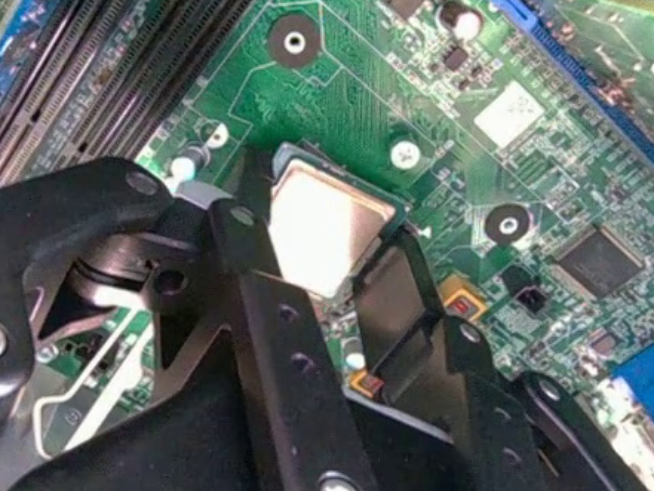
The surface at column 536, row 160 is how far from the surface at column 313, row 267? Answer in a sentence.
The estimated distance from the surface at column 536, row 160 to the surface at column 313, row 267 is 6.3 cm.
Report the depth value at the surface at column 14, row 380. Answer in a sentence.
In camera coordinates, the surface at column 14, row 380 has a depth of 6.2 cm.
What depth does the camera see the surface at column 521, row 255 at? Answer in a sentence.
The z-distance from the camera to the surface at column 521, row 255 is 16.9 cm.
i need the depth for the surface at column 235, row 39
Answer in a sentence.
The z-distance from the camera to the surface at column 235, row 39 is 13.3 cm.
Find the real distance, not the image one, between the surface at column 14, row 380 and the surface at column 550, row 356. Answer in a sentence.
A straight line from the surface at column 14, row 380 to the surface at column 550, row 356 would be 16.6 cm long.
